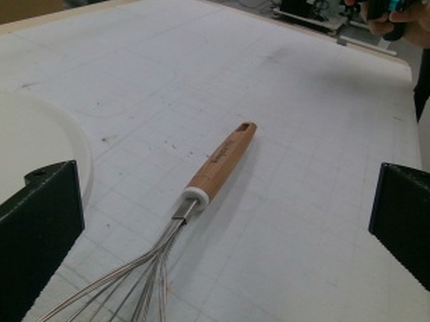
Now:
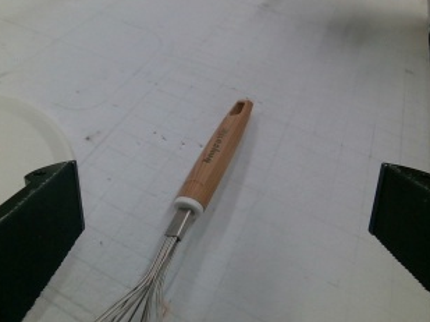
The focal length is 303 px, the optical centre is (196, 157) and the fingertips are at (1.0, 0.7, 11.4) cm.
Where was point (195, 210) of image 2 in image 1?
[202, 200]
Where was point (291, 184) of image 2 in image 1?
[291, 195]
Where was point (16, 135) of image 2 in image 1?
[41, 129]
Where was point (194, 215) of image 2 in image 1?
[200, 205]
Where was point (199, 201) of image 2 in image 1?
[206, 192]
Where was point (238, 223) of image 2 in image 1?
[240, 222]
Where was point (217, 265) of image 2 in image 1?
[219, 255]
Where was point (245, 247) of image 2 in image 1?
[246, 243]
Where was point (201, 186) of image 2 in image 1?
[208, 180]
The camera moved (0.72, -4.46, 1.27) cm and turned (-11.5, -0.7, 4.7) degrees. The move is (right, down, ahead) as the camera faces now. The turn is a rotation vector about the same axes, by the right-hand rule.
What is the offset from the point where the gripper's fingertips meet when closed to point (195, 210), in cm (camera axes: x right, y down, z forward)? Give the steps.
Match in image 1: (202, 200)
Lens distortion: small
Corrected for the turn = (202, 200) rotated by (11.5, 0.7, -4.7) degrees = (207, 138)
Shift in y = 138 - 210 = -72 px
Pixels from centre = 138 - 157 = -19 px
Depth = (focal length * move down - pixels from centre * move ahead) / shift = (303 * (-4.46) - (-19) * 1.27) / (-72) = (-1351.38 - (-24.13)) / (-72) = -1327.25 / (-72) = 18.4 cm
Right of the camera = (x - centre x) * depth / focal length = (195 - 196) * 18.4 / 303 = -0.1 cm
Down from the camera = (y - centre y) * depth / focal length = (210 - 157) * 18.4 / 303 = 3.2 cm
Offset = (right, down, depth) - fingertips = (-0.1, 3.2, 18.4) - (1.0, 0.7, 11.4) = (-1.1, 2.5, 7.0) cm
Between the fingers? no
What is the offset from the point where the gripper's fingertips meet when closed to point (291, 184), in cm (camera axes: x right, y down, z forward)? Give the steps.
Match in image 1: (291, 195)
Lens distortion: small
Corrected for the turn = (291, 195) rotated by (11.5, 0.7, -4.7) degrees = (295, 126)
Shift in y = 126 - 184 = -58 px
Pixels from centre = 126 - 157 = -31 px
Depth = (focal length * move down - pixels from centre * move ahead) / shift = (303 * (-4.46) - (-31) * 1.27) / (-58) = (-1351.38 - (-39.37)) / (-58) = -1312.01 / (-58) = 22.6 cm
Right of the camera = (x - centre x) * depth / focal length = (291 - 196) * 22.6 / 303 = 7.1 cm
Down from the camera = (y - centre y) * depth / focal length = (184 - 157) * 22.6 / 303 = 2.0 cm
Offset = (right, down, depth) - fingertips = (7.1, 2.0, 22.6) - (1.0, 0.7, 11.4) = (6.1, 1.3, 11.2) cm
Between the fingers? no
